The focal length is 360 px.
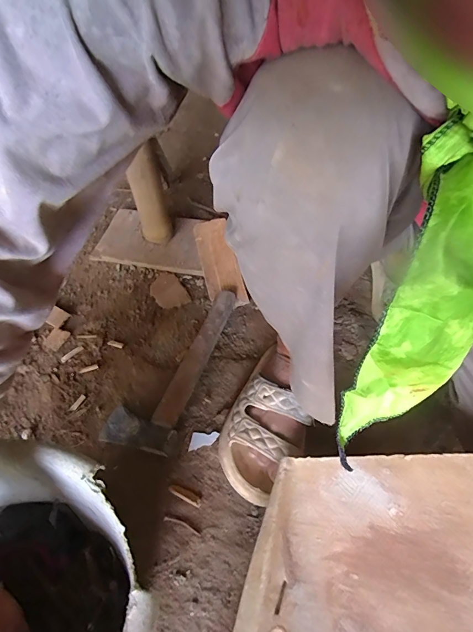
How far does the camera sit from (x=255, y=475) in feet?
1.540

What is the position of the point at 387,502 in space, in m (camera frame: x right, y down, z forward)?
(0.156, 0.193, 0.371)

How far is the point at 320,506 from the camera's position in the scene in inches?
15.54

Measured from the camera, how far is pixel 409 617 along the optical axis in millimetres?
336

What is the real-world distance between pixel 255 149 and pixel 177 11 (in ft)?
0.220

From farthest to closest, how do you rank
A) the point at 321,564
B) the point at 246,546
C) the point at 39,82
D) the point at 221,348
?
1. the point at 221,348
2. the point at 246,546
3. the point at 321,564
4. the point at 39,82

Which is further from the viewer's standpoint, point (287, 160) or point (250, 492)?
point (250, 492)

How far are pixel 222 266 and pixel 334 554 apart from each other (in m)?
0.507

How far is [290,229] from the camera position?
0.677ft

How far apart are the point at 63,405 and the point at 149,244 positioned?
1.260 ft

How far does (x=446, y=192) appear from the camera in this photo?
15.0 centimetres

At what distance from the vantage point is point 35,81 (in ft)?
0.570

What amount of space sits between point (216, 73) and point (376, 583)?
1.481ft

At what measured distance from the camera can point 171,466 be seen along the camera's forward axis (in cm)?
49.0

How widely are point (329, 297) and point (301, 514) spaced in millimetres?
282

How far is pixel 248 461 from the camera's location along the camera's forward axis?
0.475 meters

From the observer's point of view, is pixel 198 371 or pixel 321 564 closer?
pixel 321 564

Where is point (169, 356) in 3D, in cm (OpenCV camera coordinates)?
(-11.4, 6.9, 61.2)

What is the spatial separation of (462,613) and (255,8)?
47.6 cm

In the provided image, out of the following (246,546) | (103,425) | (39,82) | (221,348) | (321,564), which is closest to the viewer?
(39,82)

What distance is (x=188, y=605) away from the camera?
0.392m

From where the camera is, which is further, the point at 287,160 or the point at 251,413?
the point at 251,413

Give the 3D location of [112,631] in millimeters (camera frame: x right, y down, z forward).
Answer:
(-111, 281, 321)
